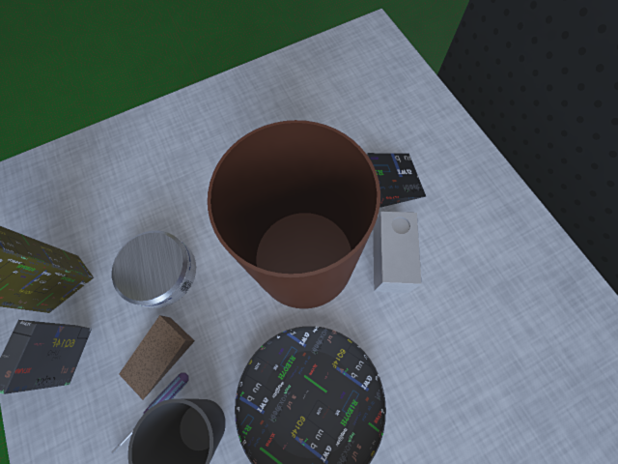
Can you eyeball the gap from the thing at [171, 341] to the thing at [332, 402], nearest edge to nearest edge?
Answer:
approximately 7 cm
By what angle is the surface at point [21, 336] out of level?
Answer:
approximately 0 deg
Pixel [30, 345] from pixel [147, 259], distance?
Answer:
approximately 12 cm
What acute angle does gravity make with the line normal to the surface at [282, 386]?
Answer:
approximately 0 deg
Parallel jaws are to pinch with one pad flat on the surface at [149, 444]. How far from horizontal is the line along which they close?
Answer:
approximately 8 deg
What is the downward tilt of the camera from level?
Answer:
approximately 71 deg
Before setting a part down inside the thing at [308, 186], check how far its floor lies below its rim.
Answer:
approximately 17 cm
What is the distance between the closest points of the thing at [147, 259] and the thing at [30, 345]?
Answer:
approximately 5 cm
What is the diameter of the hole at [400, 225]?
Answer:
approximately 2 cm
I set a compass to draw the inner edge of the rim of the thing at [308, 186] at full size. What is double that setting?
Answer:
approximately 11 cm
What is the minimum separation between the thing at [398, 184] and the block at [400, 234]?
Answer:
approximately 3 cm
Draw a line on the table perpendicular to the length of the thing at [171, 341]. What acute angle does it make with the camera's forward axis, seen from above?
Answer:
approximately 51 deg
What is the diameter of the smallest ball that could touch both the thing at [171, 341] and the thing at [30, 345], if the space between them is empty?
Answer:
approximately 5 cm
